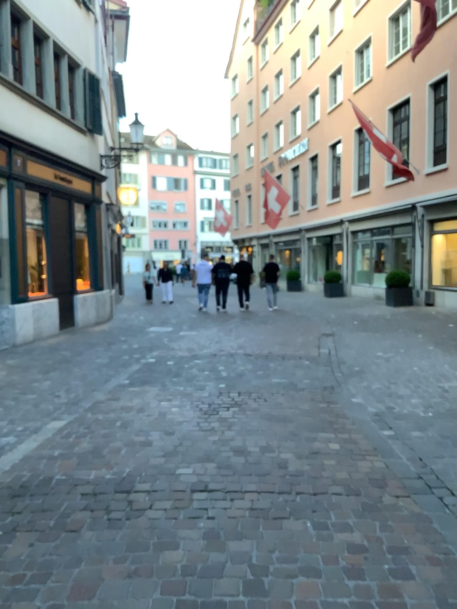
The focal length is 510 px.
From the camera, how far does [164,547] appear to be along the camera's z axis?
238cm

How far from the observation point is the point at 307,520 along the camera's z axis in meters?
2.63

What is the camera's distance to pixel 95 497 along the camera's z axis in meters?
2.93

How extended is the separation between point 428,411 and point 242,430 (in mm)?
1726

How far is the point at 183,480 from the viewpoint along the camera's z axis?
312cm

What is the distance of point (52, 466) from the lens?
11.3 ft

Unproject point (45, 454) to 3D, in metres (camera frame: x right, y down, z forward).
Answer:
(-1.30, 1.12, 3.66)

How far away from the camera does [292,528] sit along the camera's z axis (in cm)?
256

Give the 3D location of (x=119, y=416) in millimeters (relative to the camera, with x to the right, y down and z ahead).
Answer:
(-944, 1031, 4461)

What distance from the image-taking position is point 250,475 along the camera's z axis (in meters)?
3.19

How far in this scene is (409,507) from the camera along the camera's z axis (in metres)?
2.84

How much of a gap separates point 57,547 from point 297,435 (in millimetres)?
2051

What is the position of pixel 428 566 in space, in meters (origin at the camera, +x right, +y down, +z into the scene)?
(0.89, 1.19, 2.27)

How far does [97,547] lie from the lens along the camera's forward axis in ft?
7.86

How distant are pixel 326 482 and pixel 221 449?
83cm
